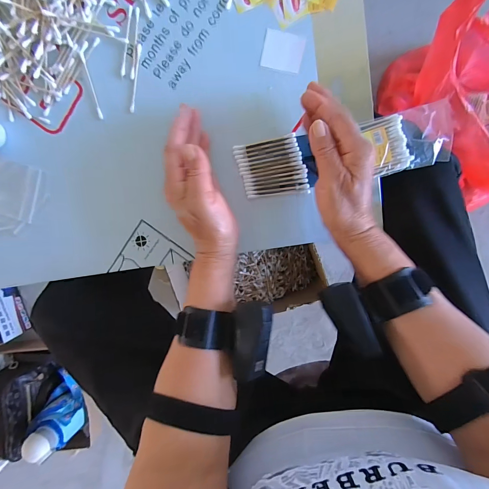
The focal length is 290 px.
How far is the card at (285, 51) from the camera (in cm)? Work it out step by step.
Opposite edges: (262, 46), (303, 56)
Physical size ~ 4.6 cm
Apparent size = sqrt((303 - 262)**2 + (56 - 46)**2) = 42 px
Depth = focal length * physical size / apparent size = 290 * 4.6 / 42 = 31.8 cm
